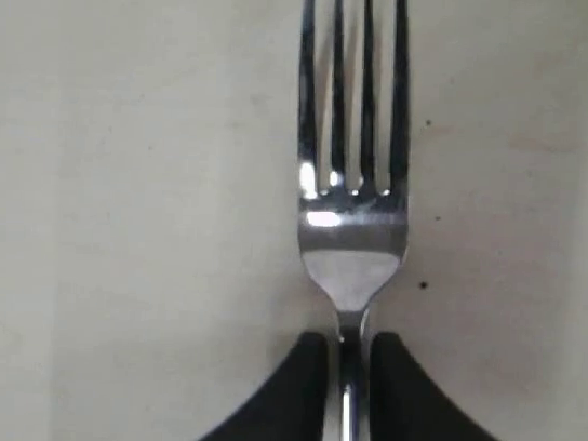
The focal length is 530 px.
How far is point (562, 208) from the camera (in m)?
0.120
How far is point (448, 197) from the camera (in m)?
0.121
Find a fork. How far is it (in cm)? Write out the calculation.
Pixel: (352, 229)
Edge pixels: (303, 259), (402, 259)
Size in pixels = 402 - 303 = 99 px
Real size ≈ 2.1 cm
Distance = focal length × real size / size in pixels = 530 × 2.1 / 99 = 11.2 cm
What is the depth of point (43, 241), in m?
0.129
